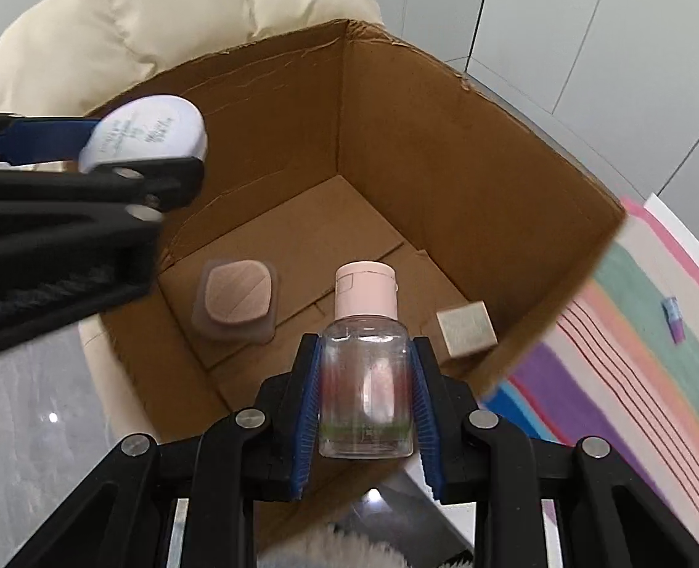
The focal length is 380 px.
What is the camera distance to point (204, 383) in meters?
0.315

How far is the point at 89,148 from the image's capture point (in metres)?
0.126

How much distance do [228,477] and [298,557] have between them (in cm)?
19.3

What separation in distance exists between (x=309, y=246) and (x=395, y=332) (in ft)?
1.043

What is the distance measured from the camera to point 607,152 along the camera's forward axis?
97.2 cm

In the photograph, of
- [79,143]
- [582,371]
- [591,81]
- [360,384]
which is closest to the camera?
[360,384]

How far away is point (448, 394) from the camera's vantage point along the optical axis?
0.288ft

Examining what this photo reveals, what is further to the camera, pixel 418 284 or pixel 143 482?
pixel 418 284

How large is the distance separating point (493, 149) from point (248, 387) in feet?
0.967

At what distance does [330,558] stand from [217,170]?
34.9 cm

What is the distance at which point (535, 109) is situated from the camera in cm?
114.4

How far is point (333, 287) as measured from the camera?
39.6 cm

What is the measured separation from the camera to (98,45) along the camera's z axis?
0.918ft

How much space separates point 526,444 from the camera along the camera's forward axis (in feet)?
0.219

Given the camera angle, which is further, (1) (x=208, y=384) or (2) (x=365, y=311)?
(1) (x=208, y=384)

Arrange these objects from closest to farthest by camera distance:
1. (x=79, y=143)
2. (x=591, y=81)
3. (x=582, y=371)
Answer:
(x=79, y=143) → (x=582, y=371) → (x=591, y=81)

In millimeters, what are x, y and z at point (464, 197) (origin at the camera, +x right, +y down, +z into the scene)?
(99, -74, 312)

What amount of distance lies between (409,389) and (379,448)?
2.0cm

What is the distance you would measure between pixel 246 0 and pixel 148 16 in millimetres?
128

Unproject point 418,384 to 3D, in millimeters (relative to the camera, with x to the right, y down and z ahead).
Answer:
(18, 27, 97)

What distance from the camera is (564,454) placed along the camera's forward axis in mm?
67

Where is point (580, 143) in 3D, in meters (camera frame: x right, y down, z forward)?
(0.786, -0.462, 1.052)
